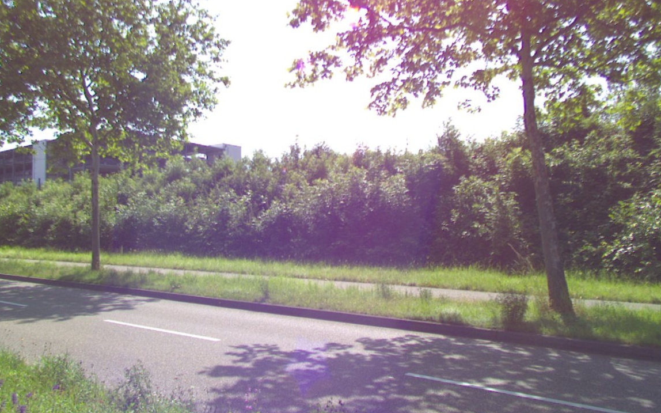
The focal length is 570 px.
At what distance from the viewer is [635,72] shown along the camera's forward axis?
12.9m

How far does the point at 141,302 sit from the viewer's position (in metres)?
13.2

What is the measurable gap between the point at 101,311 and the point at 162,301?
2.21 m

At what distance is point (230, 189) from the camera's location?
113 feet

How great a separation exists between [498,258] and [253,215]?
12.5m

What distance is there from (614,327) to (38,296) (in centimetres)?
1268

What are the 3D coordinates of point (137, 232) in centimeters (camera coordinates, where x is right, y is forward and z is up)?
(-1186, 3424, -158)

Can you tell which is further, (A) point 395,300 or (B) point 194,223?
(B) point 194,223

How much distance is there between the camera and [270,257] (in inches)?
1103

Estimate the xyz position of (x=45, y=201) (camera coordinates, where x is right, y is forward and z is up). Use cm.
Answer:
(-2424, 4667, 47)

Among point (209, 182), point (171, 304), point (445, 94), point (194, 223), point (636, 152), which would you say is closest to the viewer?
point (171, 304)

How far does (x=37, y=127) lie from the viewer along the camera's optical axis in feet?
68.1

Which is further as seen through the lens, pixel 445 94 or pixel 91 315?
pixel 445 94

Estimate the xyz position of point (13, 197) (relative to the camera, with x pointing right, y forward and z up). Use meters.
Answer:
(-31.61, 54.39, 0.85)

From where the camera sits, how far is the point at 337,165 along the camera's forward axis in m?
29.7

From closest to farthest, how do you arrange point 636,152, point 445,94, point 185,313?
point 185,313 → point 445,94 → point 636,152

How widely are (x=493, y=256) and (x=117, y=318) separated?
14.8m

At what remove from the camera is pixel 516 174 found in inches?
942

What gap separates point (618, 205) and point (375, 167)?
10.4 meters

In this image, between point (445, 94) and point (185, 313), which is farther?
point (445, 94)

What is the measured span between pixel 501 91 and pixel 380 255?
11137mm

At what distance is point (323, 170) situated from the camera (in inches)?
1250

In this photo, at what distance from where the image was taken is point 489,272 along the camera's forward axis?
2110 cm
